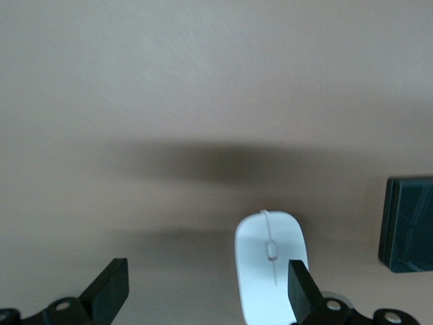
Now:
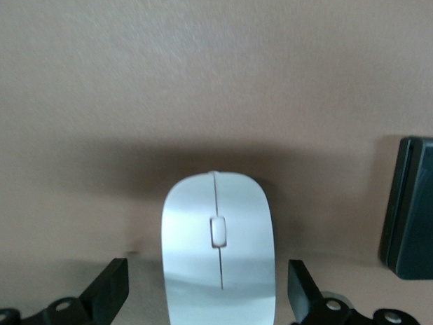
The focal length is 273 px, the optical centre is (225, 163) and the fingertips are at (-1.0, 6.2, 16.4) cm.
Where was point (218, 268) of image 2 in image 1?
[272, 273]
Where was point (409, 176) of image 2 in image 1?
[393, 207]
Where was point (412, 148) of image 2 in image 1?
[394, 187]
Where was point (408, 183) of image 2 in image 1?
[392, 211]
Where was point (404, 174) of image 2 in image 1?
[390, 205]
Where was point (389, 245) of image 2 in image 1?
[384, 250]
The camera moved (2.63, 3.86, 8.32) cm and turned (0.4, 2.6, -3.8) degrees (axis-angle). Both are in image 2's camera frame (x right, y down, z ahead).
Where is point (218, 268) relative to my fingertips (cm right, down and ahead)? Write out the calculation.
Same point in image 1: (272, 273)
Lens distortion: small
Corrected for the turn = (272, 273) rotated by (-0.4, -2.6, 3.8) degrees = (252, 277)
Parallax in x = 252 - 218 = 34 px
Pixels from centre = 252 - 225 = 27 px
Depth = (focal length * move right - pixels from centre * move ahead) / parallax = (273 * 2.63 - 27 * 8.32) / 34 = (717.99 - 224.64) / 34 = 493.35 / 34 = 14.5 cm
Right of the camera = (x - centre x) * depth / focal length = (218 - 225) * 14.5 / 273 = -0.4 cm
Down from the camera = (y - centre y) * depth / focal length = (268 - 163) * 14.5 / 273 = 5.6 cm
Offset = (right, down, depth) - fingertips = (-0.4, 5.6, 14.5) - (-1.0, 6.2, 16.4) = (0.6, -0.6, -1.9) cm
Between the fingers? yes
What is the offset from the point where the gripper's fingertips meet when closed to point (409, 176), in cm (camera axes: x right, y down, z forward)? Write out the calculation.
Same point in image 1: (393, 207)
Lens distortion: small
Corrected for the turn = (393, 207) rotated by (-0.4, -2.6, 3.8) degrees = (373, 218)
Parallax in y = 218 - 176 = 42 px
Pixels from centre = 218 - 163 = 55 px
Depth = (focal length * move down - pixels from centre * move ahead) / parallax = (273 * 3.86 - 55 * 8.32) / 42 = (1053.78 - 457.6) / 42 = 596.18 / 42 = 14.2 cm
Right of the camera = (x - centre x) * depth / focal length = (409 - 225) * 14.2 / 273 = 9.6 cm
Down from the camera = (y - centre y) * depth / focal length = (176 - 163) * 14.2 / 273 = 0.7 cm
Offset = (right, down, depth) - fingertips = (9.6, 0.7, 14.2) - (-1.0, 6.2, 16.4) = (10.6, -5.5, -2.2) cm
Between the fingers? no
